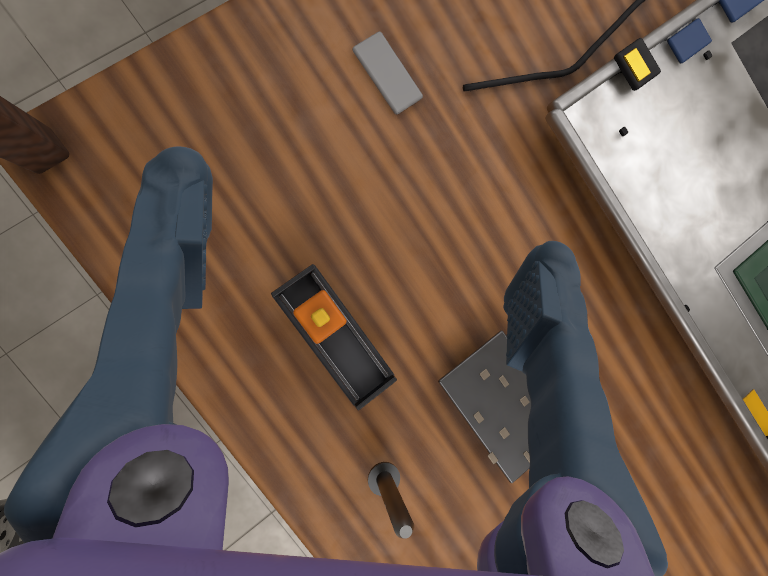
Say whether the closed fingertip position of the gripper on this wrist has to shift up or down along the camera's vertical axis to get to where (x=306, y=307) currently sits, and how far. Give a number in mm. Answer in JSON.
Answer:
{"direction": "down", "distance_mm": 45}

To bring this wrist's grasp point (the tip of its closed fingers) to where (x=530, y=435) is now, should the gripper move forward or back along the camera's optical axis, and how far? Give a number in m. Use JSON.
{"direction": "back", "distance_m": 0.038}

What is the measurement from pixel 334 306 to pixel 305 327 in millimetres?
50

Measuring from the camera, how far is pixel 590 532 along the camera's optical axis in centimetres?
6.3

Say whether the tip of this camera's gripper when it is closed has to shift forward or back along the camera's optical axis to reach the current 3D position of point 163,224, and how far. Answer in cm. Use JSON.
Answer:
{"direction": "back", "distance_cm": 4.1}

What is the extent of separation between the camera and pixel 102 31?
1.280m

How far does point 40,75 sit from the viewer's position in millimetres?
1247

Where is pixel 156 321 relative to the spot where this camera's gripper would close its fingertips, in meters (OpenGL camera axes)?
(-0.038, -0.024, 0.061)

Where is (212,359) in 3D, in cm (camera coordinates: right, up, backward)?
(-26.7, -11.1, -63.4)

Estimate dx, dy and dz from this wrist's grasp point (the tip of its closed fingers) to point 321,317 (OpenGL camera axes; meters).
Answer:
(-0.084, -0.059, -0.434)

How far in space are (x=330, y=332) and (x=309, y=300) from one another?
5.5 cm

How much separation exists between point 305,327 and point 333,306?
49 millimetres

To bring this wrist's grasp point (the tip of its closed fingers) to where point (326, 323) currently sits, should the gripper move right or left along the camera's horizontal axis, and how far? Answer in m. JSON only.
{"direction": "left", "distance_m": 0.079}

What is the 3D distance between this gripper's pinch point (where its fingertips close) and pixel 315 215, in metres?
0.552

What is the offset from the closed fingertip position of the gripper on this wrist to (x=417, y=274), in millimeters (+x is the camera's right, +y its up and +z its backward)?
(60, 5, -563)

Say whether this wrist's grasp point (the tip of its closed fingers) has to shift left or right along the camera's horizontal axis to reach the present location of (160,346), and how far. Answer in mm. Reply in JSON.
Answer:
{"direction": "left", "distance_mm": 36}

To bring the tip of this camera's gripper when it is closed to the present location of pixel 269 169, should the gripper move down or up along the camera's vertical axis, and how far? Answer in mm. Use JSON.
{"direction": "up", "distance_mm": 172}

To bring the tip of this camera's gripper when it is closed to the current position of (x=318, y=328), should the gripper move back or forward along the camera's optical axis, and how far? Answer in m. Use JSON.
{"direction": "forward", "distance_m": 0.445}

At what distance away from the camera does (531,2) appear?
74.3cm

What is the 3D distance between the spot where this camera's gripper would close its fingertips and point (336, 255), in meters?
0.544
